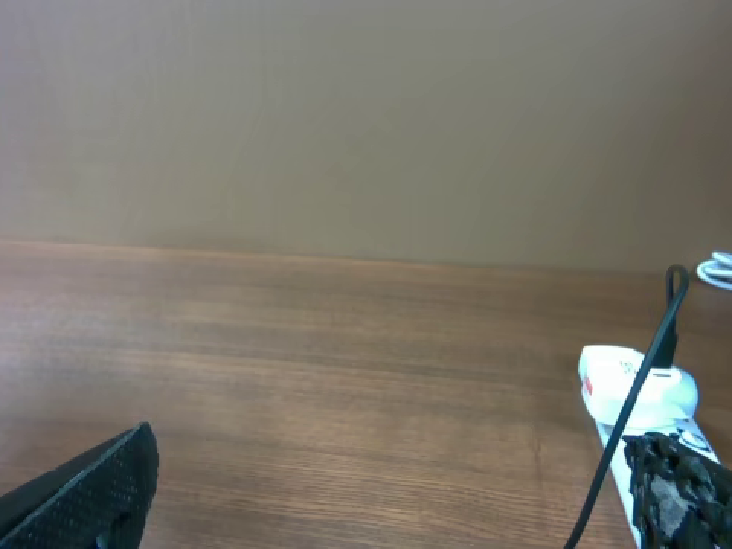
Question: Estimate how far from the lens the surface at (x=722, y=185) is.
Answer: 54.4 cm

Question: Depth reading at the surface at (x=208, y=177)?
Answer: 64.0 cm

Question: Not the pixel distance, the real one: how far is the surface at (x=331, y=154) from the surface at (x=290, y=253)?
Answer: 14.6 cm

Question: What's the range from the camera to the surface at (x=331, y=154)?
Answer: 60.1 cm

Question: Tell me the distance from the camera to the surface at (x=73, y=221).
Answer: 69.8 cm

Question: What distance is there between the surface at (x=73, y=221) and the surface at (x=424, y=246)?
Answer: 48.0 cm

